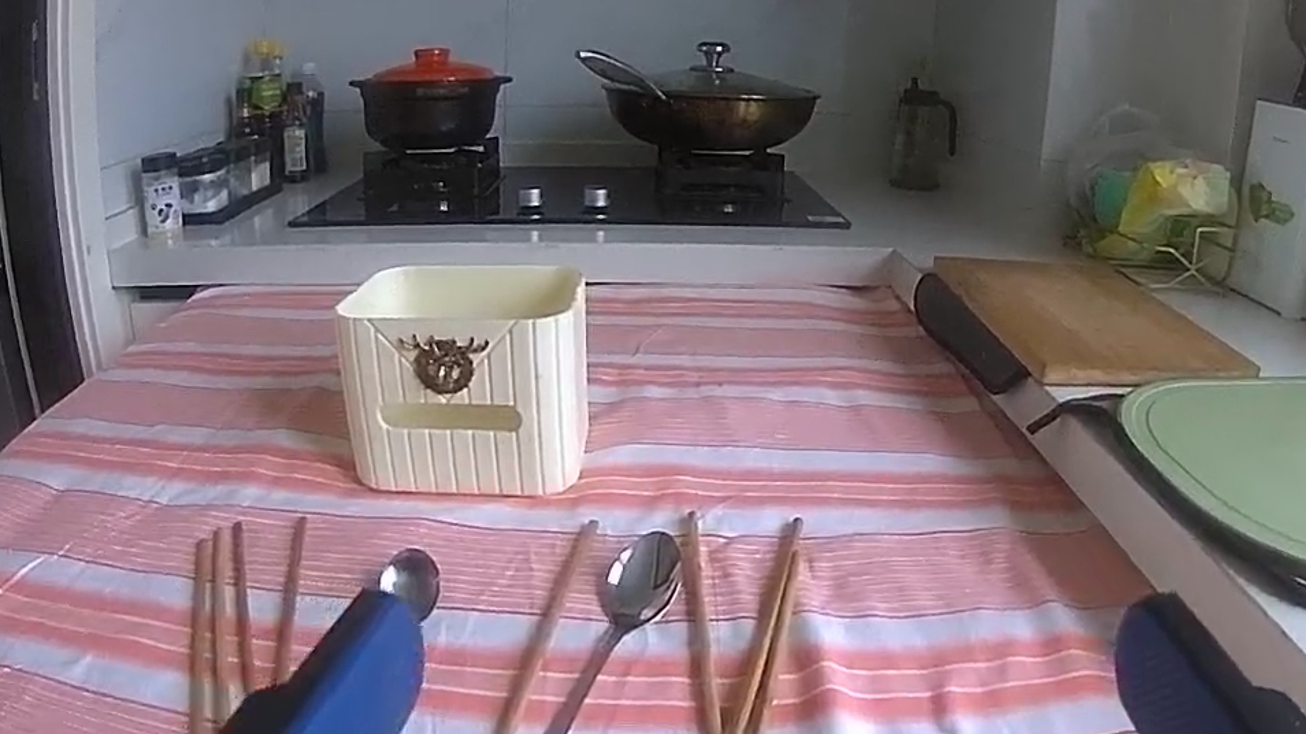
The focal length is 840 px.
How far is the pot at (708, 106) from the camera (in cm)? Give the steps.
Physical span ≈ 30.2 cm
Edges: (607, 96), (817, 96)
Span in the image = 817 - 607 = 210 px
Distance from the camera = focal length * physical span / span in the image = 840 * 30.2 / 210 = 120.8 cm
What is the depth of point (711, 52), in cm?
120.3
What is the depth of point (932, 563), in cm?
50.1
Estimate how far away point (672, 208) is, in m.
1.132
